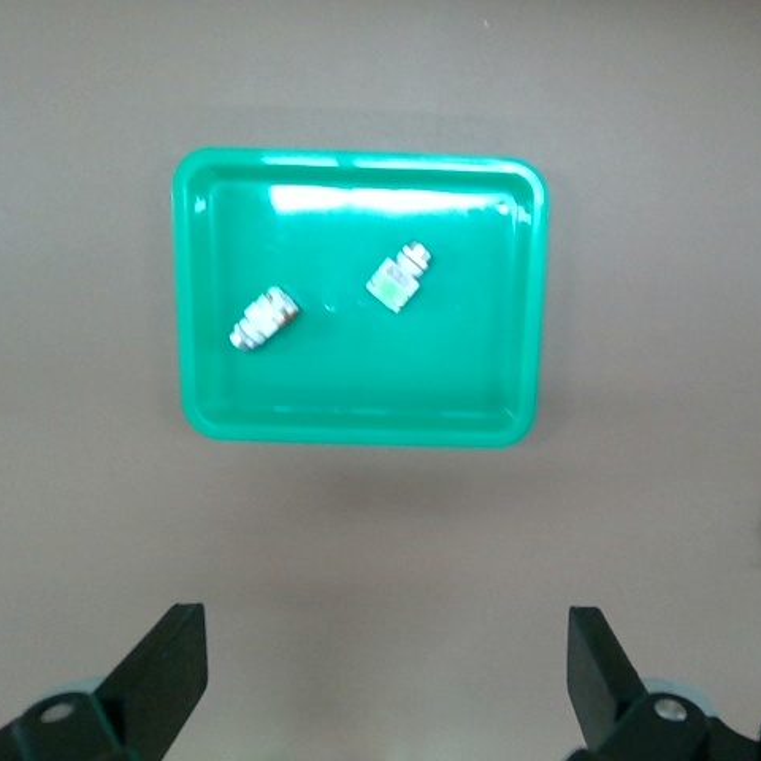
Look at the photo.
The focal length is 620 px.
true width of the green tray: 13 inches.
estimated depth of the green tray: 24 inches.
